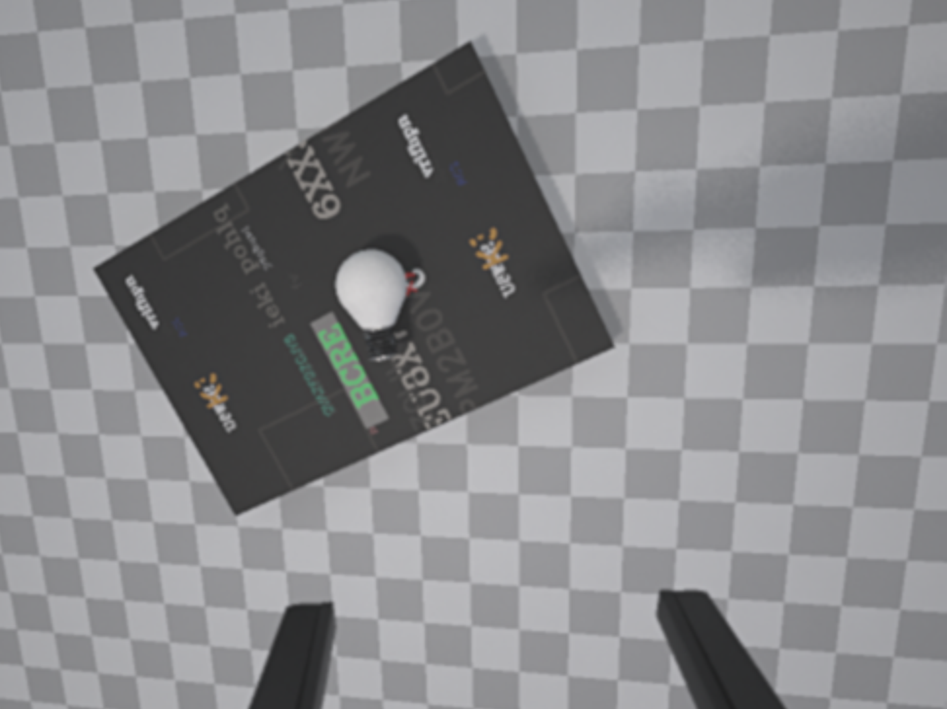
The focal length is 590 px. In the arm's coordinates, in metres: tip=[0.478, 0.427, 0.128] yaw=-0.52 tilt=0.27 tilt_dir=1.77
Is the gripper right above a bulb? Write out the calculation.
Bulb: at (373, 298)
Where the gripper would land: (521, 395)
Error right in the image: about -0.051 m
Error up in the image: about 0.045 m
Image right, in the arm's axes = (cos(yaw), sin(yaw)) = (cos(-0.52), sin(-0.52)) = (0.868, -0.497)
Image up, in the arm's axes = (-sin(yaw), cos(yaw)) = (0.497, 0.868)
Move = error right * image right + error up * image up = -0.051 * (0.868, -0.497) + 0.045 * (0.497, 0.868) = (-0.022, 0.064) m
New position = tip + move = (0.478, 0.427) + (-0.022, 0.064) = (0.456, 0.491) m
Distance to move = sqrt((-0.022)^2 + 0.064^2) = 0.068 m
Lined up (within 0.02 m)? 0.068 >= 0.02, so no
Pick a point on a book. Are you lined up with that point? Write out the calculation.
Book: at (281, 318)
Where the gripper would land: (521, 395)
Error right in the image: about -0.096 m
Error up in the image: about 0.034 m
Image right, in the arm's axes = (cos(yaw), sin(yaw)) = (cos(-0.52), sin(-0.52)) = (0.868, -0.497)
Image up, in the arm's axes = (-sin(yaw), cos(yaw)) = (0.497, 0.868)
Move = error right * image right + error up * image up = -0.096 * (0.868, -0.497) + 0.034 * (0.497, 0.868) = (-0.066, 0.077) m
New position = tip + move = (0.478, 0.427) + (-0.066, 0.077) = (0.412, 0.504) m
Distance to move = sqrt((-0.066)^2 + 0.077^2) = 0.101 m
Lined up (within 0.02 m)? 0.101 >= 0.02, so no
